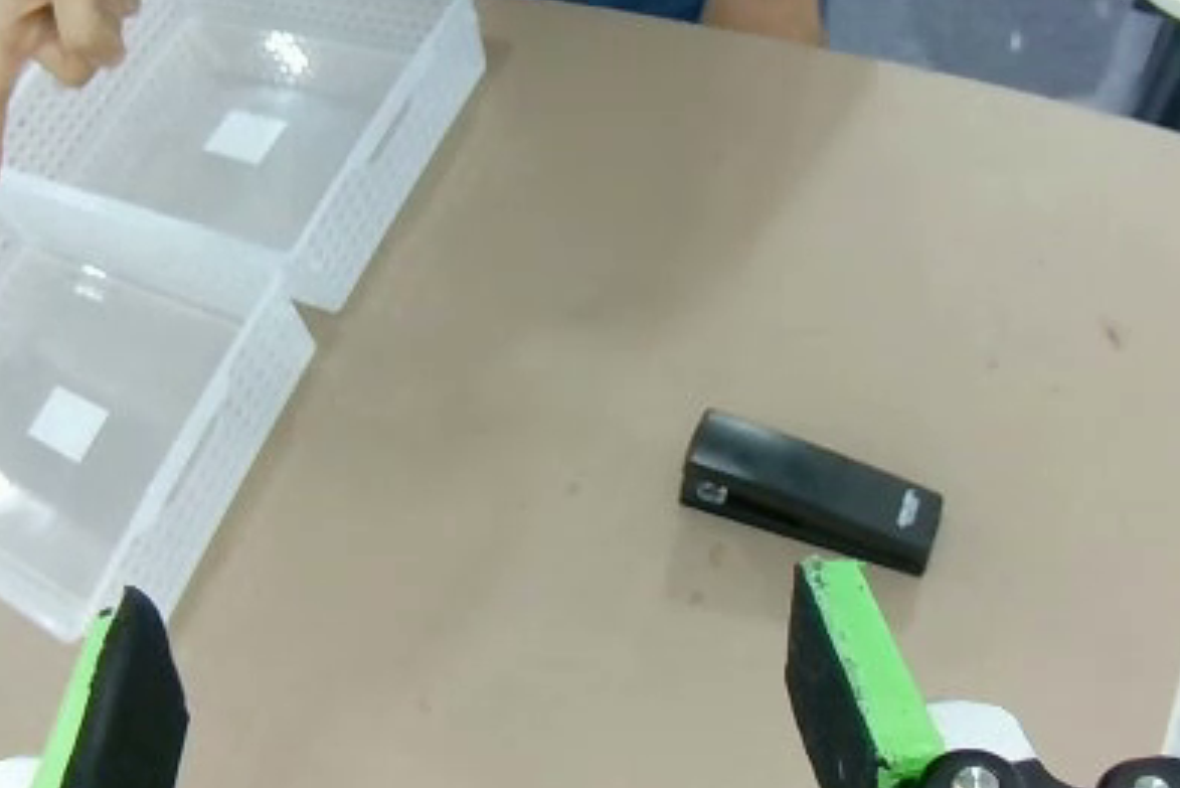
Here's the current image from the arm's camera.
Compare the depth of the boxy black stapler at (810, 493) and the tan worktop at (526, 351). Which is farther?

tan worktop

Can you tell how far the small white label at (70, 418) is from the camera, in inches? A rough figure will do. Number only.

24

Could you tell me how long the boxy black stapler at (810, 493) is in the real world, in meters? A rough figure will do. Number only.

0.11

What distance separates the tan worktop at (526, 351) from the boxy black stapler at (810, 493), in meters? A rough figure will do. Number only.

0.18

